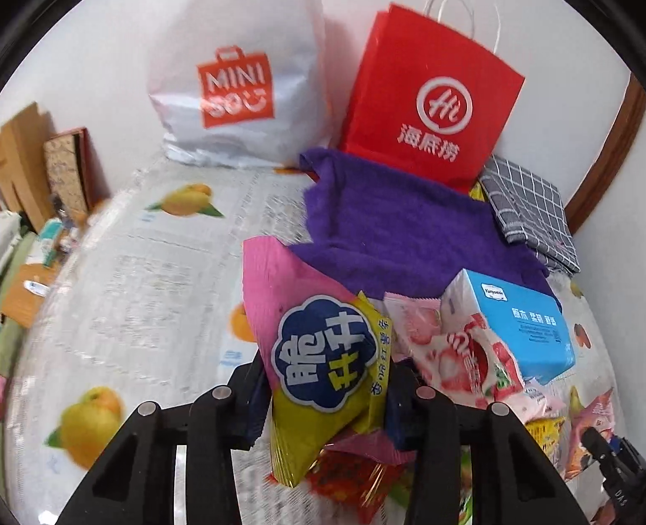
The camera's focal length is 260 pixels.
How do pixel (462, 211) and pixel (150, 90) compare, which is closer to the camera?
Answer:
Pixel (150, 90).
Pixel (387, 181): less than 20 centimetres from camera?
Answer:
No.
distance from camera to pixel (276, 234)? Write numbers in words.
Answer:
Twenty-five centimetres.
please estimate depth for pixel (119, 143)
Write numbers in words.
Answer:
Thirty-nine centimetres.
